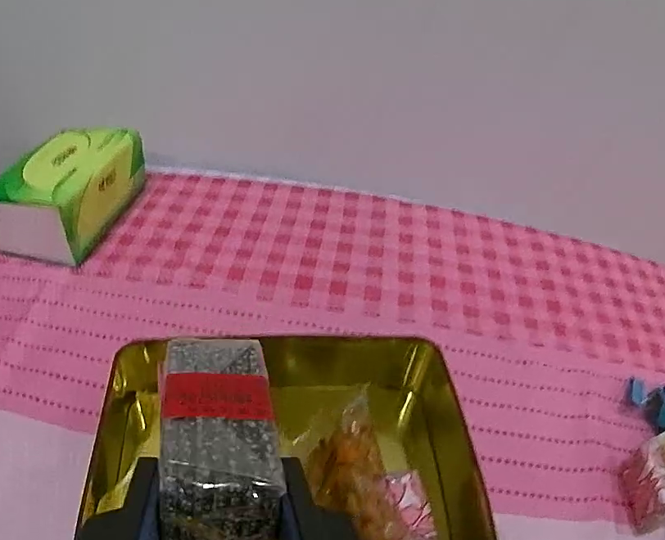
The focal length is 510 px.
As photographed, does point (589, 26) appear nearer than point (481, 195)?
Yes

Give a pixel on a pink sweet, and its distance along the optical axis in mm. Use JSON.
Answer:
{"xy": [410, 505], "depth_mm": 219}

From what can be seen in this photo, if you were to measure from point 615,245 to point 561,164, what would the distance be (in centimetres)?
11.3

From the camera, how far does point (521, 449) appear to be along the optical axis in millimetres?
282

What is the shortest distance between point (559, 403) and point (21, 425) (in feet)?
1.146

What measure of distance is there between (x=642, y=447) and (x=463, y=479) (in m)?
0.174

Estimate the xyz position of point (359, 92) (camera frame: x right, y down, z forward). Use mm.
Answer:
(30, -158, 429)

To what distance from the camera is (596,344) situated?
14.15 inches

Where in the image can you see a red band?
(217,397)

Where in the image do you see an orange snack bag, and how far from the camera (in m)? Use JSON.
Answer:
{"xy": [347, 469], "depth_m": 0.216}

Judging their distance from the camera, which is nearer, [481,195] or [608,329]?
[608,329]

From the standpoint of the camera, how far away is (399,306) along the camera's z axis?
366 mm

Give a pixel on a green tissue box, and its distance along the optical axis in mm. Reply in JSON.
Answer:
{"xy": [69, 190], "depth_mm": 343}

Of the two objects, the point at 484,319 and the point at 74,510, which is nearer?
the point at 74,510

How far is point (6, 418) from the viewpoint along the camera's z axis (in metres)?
0.249

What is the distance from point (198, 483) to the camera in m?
0.094

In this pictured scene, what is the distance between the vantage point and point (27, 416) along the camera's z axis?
25.4 cm

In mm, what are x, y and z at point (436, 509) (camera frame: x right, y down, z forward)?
(60, 122, 241)

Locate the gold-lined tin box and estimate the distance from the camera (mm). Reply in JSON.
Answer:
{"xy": [441, 440], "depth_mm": 252}

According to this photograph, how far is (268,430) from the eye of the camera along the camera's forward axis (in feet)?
0.360

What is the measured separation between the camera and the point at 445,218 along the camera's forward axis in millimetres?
464

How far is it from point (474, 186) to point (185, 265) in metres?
0.277
